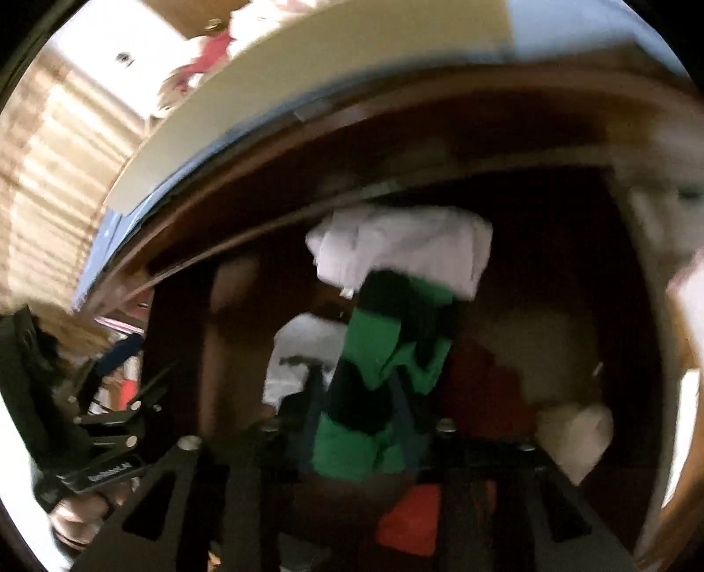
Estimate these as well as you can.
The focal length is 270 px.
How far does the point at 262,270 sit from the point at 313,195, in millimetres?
~179 millimetres

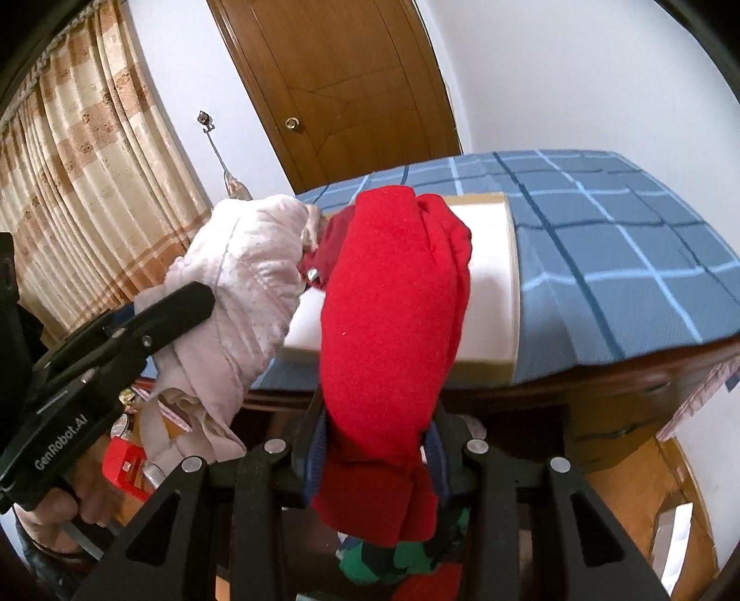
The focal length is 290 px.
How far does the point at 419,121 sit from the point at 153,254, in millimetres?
~1574 millimetres

